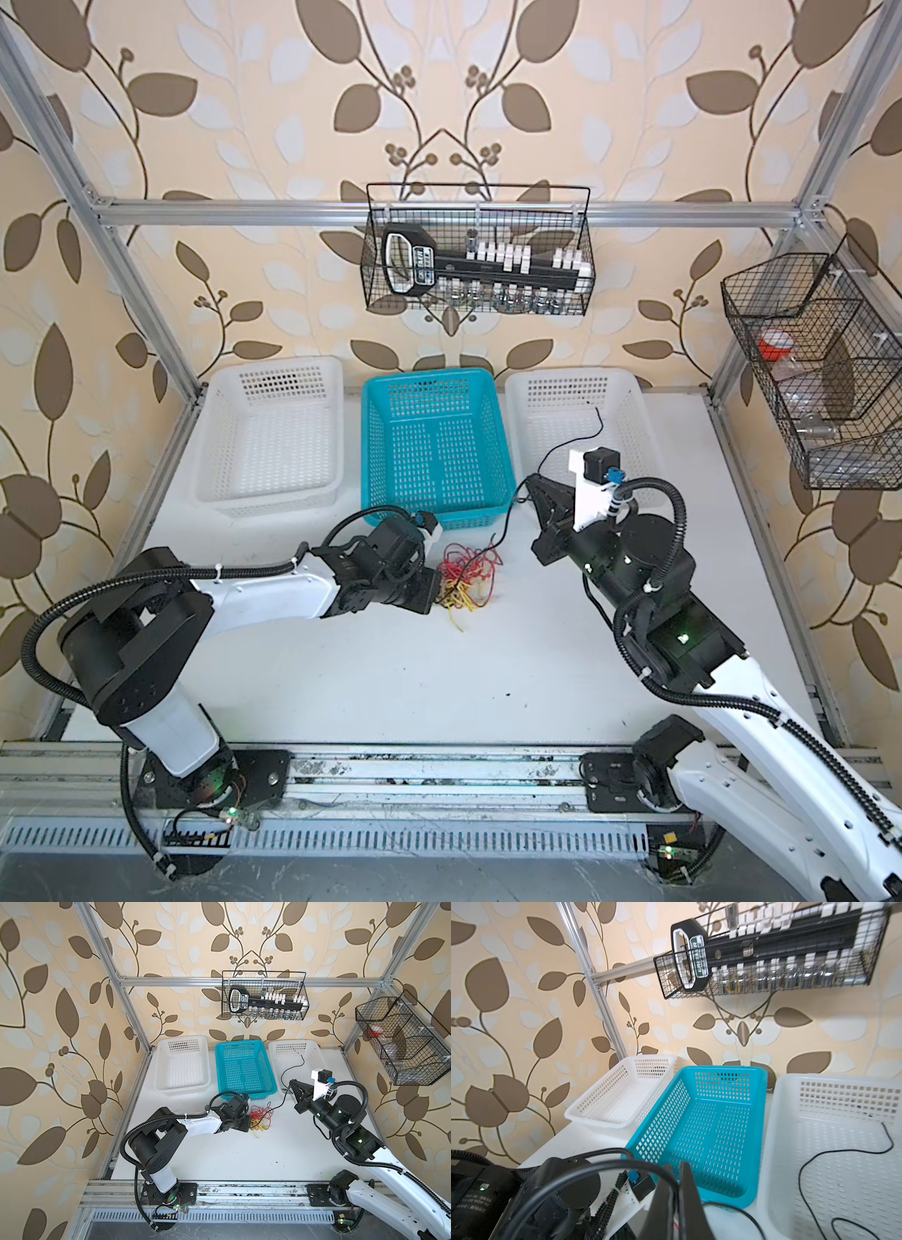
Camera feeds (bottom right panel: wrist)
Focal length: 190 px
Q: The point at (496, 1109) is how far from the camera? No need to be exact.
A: Approximately 59 centimetres.
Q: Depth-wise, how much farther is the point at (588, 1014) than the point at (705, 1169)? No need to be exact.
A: Approximately 37 centimetres.
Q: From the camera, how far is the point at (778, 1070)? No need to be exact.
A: Approximately 58 centimetres.
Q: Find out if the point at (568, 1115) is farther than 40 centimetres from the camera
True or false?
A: True.
